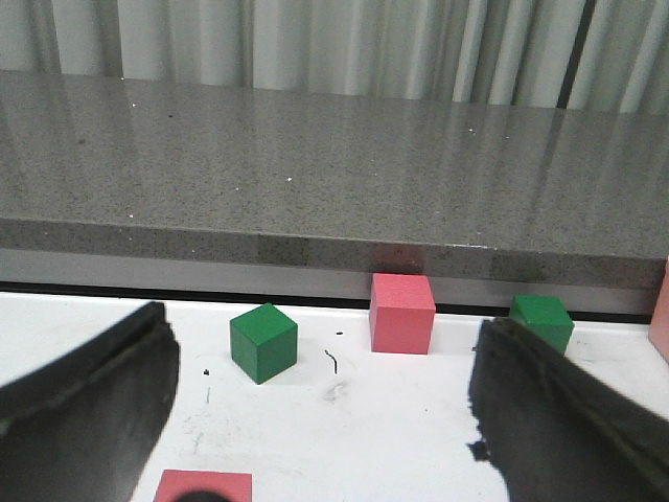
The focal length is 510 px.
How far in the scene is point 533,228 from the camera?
2.021 feet

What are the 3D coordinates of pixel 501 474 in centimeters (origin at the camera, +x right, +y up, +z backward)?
(3.2, -4.8, -10.0)

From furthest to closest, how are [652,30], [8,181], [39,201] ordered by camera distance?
[652,30], [8,181], [39,201]

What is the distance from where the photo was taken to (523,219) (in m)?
0.637

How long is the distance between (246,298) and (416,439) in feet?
0.844

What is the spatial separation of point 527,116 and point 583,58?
0.672 feet

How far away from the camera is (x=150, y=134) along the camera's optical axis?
32.18 inches

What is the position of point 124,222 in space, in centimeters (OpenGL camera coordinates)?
(-23.1, 0.6, -56.6)

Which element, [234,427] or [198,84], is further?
[198,84]

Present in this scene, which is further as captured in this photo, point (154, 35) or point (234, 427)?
point (154, 35)

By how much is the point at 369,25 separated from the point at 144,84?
19.21 inches

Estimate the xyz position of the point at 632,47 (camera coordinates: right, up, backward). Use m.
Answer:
(0.641, 0.388, -1.113)

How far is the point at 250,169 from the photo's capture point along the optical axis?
0.717 m

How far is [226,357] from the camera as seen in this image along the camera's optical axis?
0.528 m

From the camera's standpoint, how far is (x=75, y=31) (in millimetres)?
1075

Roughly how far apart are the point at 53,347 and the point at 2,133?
422 mm

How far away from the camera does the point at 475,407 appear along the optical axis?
0.365 ft

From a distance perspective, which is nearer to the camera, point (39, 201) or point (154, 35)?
point (39, 201)

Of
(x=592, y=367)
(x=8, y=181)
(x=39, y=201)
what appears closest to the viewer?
(x=592, y=367)

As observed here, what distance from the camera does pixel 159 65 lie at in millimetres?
1115

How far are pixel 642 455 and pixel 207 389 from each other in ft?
1.546

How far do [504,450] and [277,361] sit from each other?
42.4 centimetres

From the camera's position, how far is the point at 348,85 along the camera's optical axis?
1130 millimetres
